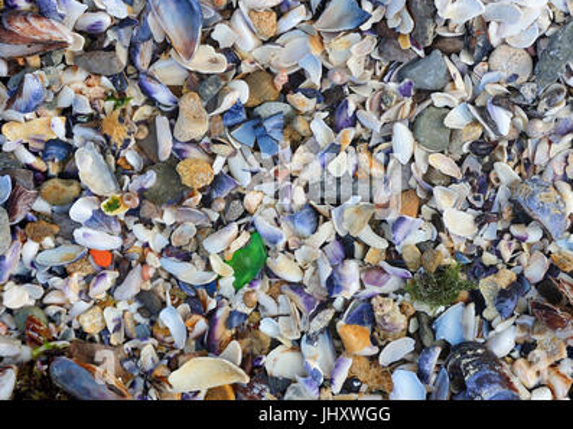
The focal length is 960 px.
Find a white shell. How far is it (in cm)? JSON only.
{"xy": [205, 374], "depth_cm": 53.5}
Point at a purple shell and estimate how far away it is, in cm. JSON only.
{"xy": [339, 373], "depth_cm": 54.0}
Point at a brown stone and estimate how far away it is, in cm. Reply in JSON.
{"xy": [371, 374], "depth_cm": 54.3}
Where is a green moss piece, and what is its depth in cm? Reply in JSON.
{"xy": [439, 286], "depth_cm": 54.1}
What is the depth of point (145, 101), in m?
0.533
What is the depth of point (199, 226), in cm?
54.0
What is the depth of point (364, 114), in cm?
53.8
